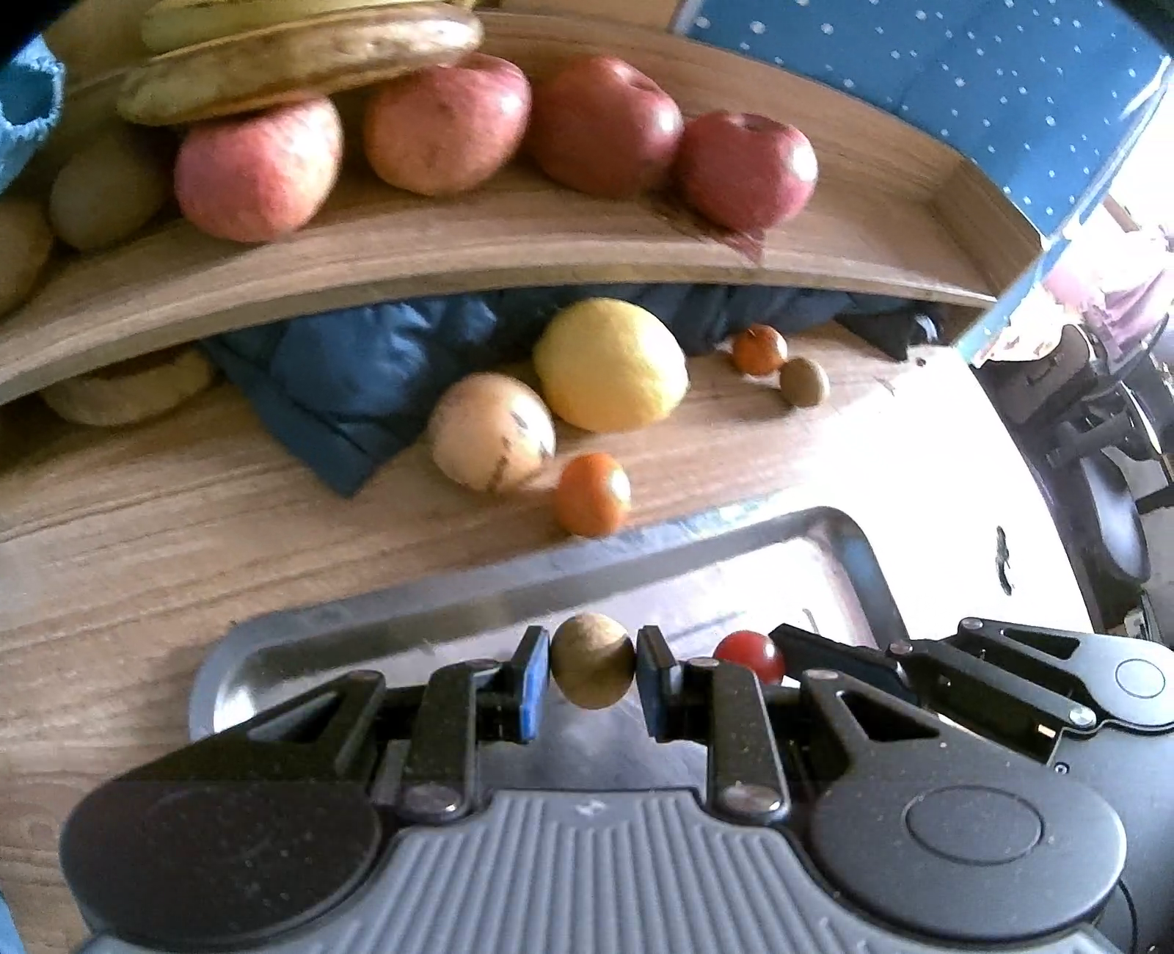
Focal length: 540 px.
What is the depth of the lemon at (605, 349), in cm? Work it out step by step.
True span ≈ 5.6 cm
Endpoints: (589, 299), (632, 429)
Span in pixels = √((632 − 589)² + (429 − 299)²) = 137 px
Depth = focal length × true span / span in pixels = 540 × 5.6 / 137 = 22.1 cm
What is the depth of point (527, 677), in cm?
10.9
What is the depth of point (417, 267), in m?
0.172
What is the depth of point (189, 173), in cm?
11.3
